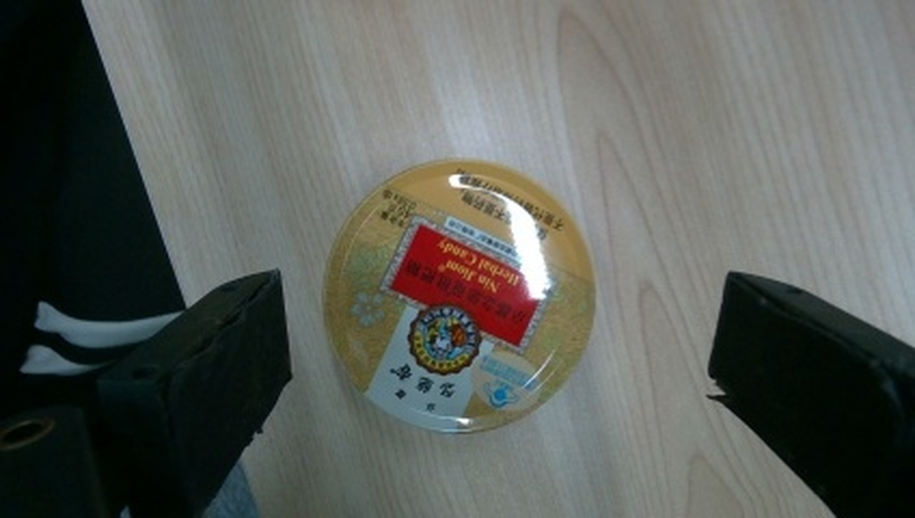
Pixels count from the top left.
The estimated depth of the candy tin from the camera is 5 inches.
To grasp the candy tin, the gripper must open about 3 inches.
